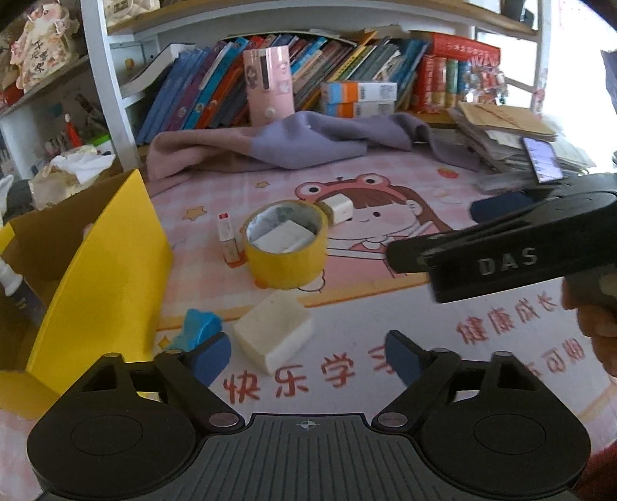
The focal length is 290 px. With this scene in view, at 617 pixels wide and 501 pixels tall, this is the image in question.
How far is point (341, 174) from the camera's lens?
0.424 m

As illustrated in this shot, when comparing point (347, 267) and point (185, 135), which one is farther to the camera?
point (185, 135)

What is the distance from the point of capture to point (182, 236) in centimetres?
33.7

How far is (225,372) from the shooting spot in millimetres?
209

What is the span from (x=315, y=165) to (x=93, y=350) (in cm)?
40.5

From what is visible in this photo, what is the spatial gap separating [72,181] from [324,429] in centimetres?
46.3

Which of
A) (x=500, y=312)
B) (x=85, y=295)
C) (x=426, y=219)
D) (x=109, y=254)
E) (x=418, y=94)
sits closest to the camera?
(x=85, y=295)

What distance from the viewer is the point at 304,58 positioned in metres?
0.458

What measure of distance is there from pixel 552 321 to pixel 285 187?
0.382 m

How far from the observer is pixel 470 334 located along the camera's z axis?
0.710 feet

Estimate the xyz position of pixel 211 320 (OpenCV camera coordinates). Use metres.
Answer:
(-0.079, 0.043, 0.218)

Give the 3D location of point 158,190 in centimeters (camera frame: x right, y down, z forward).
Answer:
(-25.3, -12.7, 42.1)

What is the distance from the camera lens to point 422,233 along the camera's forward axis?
0.315 metres

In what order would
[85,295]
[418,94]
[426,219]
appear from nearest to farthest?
[85,295] → [426,219] → [418,94]

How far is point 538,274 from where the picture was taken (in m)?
0.073

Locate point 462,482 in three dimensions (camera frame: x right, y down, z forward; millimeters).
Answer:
(29, 41, 37)

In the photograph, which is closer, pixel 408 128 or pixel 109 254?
pixel 109 254

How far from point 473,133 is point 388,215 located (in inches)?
11.00

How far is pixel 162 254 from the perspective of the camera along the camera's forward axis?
0.902 ft

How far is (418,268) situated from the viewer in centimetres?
14.2

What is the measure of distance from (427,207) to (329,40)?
0.405 meters

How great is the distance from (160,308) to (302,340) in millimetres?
147

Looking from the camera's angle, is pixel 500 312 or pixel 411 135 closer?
pixel 500 312
